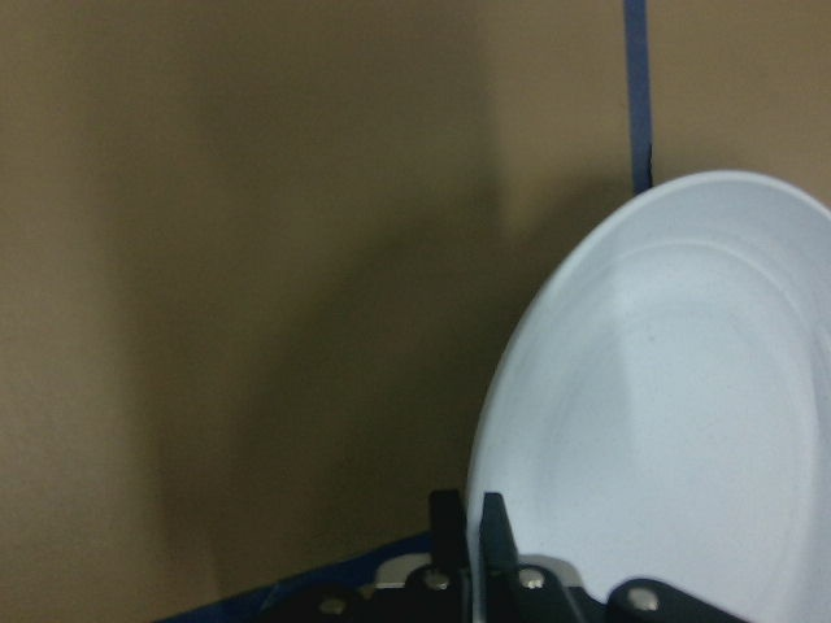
Determine if the plate at column 653, row 438 is positioned left of the end effector. Return JSON.
Answer:
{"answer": false}
Tell me how much farther the gripper must advance to line up with the plate at column 653, row 438. Measure in centimetres. Return JSON.
Answer:
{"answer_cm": 4.7}
In the wrist camera's image, what's the vertical gap between the plate at column 653, row 438 and the gripper's pointing direction in centimetres? Return JSON. Use signs: + is down.
Answer:
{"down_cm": -1.0}
